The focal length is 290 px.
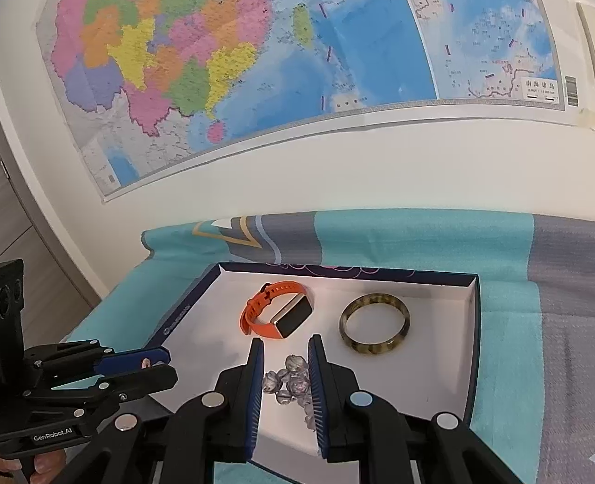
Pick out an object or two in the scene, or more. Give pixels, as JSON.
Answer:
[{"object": "clear bead bracelet", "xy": [289, 384]}]

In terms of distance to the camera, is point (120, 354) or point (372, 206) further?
point (372, 206)

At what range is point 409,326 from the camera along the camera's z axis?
216mm

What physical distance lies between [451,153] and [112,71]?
1.740ft

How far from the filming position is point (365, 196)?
0.32m

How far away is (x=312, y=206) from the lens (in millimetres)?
357

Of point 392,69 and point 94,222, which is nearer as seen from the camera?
point 392,69

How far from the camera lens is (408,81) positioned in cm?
22.0

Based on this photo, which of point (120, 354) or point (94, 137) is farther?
point (94, 137)

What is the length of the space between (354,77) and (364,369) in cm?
26.2

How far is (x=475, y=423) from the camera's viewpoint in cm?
13.2

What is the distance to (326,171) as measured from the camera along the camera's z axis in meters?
0.32

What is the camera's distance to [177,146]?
403 mm

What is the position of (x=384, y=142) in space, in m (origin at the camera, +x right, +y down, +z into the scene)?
(0.089, -0.103, 0.269)

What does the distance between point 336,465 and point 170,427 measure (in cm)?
14.1

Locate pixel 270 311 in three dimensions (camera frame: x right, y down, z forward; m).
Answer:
(-0.028, 0.071, 0.287)

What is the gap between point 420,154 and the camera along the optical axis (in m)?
0.26

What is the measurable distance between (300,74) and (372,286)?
22.7cm
